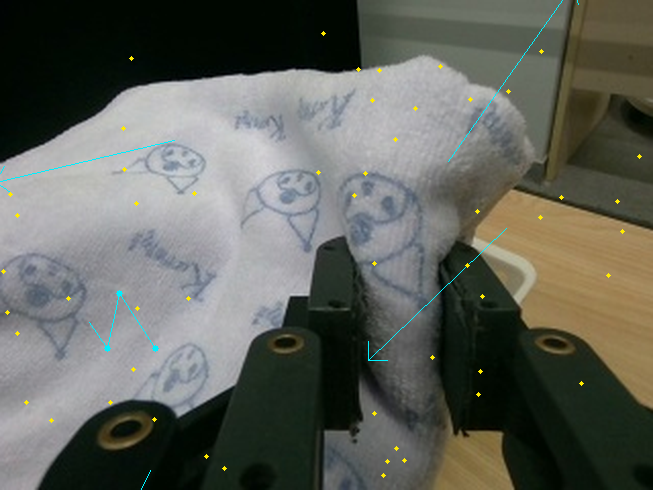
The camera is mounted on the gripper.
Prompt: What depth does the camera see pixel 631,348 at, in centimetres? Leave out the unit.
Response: 30.0

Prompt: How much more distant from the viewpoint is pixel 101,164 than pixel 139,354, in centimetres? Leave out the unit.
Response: 4.4

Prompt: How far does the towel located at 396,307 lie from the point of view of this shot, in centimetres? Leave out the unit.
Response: 8.7

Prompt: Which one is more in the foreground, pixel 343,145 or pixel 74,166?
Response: pixel 343,145

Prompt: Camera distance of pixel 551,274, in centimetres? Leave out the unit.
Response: 36.4

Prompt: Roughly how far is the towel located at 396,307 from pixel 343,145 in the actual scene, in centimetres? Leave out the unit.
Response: 3.6

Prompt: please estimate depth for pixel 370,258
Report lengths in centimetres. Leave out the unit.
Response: 8.9

